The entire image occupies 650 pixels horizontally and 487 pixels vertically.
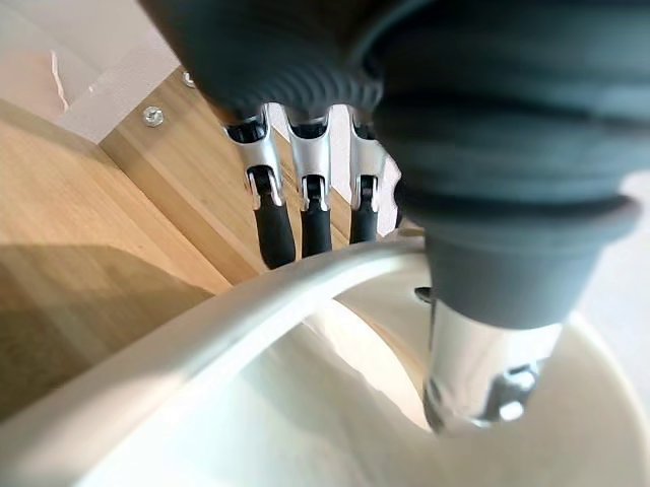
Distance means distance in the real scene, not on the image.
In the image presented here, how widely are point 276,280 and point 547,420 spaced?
11.3 centimetres

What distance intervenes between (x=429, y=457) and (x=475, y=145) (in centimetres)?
13.1

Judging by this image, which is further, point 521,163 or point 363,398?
point 363,398

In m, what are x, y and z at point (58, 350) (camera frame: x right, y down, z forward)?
(-0.057, 0.020, 0.063)

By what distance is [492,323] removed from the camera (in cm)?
6.3

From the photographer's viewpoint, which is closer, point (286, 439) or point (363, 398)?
point (286, 439)

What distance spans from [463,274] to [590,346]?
0.08 metres

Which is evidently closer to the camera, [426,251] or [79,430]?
[79,430]

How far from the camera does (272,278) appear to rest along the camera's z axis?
7.1 centimetres

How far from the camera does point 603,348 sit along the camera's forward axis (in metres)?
0.10

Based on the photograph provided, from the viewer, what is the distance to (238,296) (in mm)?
68

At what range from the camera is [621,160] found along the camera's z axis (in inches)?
1.90

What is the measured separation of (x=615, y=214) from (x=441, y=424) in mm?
63

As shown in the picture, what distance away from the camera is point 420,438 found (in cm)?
13.5

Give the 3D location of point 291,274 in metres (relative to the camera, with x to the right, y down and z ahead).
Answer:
(-0.010, 0.005, 0.070)

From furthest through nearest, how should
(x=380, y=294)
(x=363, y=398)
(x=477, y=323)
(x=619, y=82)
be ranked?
(x=363, y=398)
(x=380, y=294)
(x=477, y=323)
(x=619, y=82)

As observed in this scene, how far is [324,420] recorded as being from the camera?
12.4 centimetres

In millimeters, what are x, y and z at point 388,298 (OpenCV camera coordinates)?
(18, 15, 101)

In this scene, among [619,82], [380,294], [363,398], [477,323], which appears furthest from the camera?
[363,398]

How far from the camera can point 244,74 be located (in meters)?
0.07

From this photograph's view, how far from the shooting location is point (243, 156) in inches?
4.64

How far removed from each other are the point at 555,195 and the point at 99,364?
94mm

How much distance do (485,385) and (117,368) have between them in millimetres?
79
